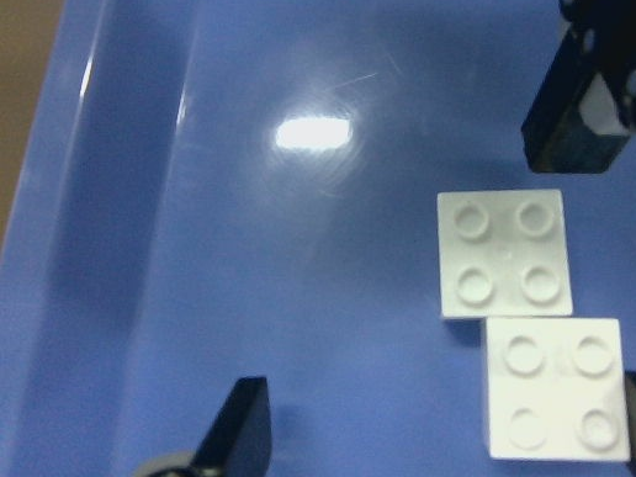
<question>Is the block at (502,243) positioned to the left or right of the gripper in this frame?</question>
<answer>Right.</answer>
